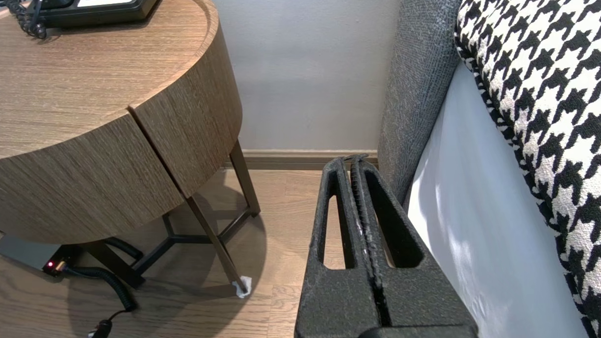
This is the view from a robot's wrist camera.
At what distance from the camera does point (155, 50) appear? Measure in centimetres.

39.1 centimetres

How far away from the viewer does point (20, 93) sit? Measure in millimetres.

347 millimetres

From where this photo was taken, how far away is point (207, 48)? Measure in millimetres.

370 millimetres

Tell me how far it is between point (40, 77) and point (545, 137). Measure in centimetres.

50.0 centimetres

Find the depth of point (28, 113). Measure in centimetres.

31.9 centimetres

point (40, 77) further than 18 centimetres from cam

yes

